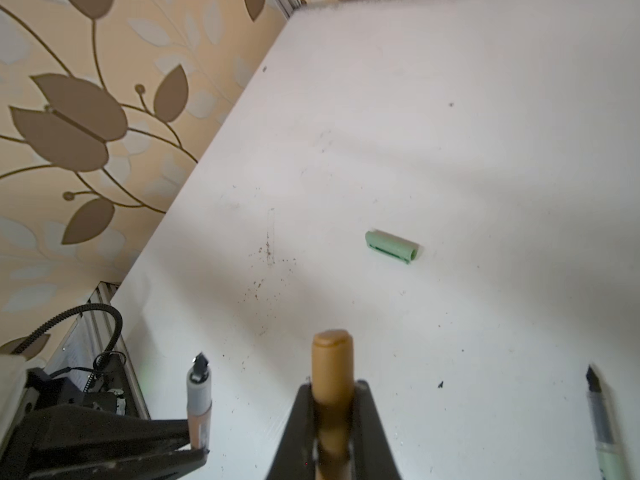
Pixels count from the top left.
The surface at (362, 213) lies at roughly 34 cm from the camera.
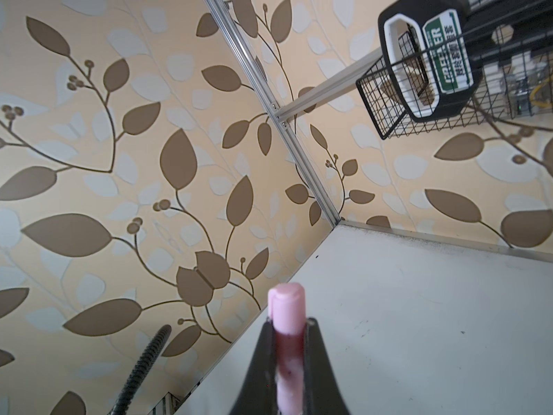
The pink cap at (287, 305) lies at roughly 8 cm from the camera.
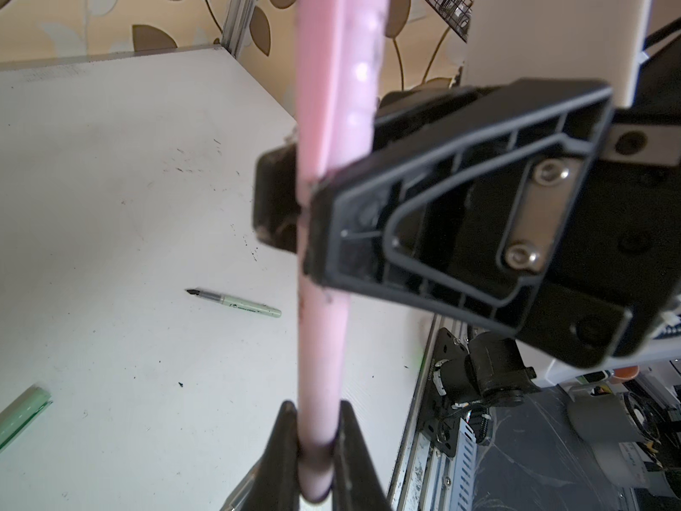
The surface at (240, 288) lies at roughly 38 cm from the camera.
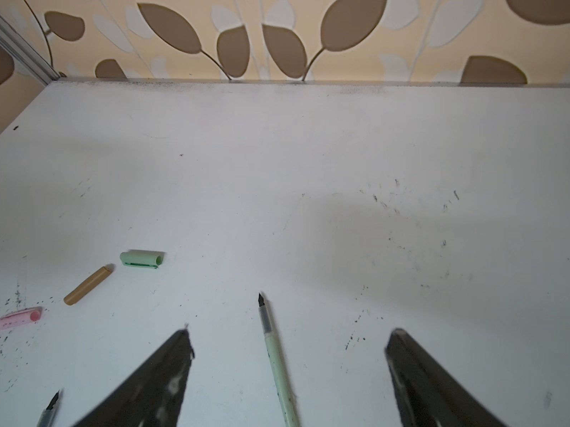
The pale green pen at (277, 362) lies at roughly 24 cm from the camera.
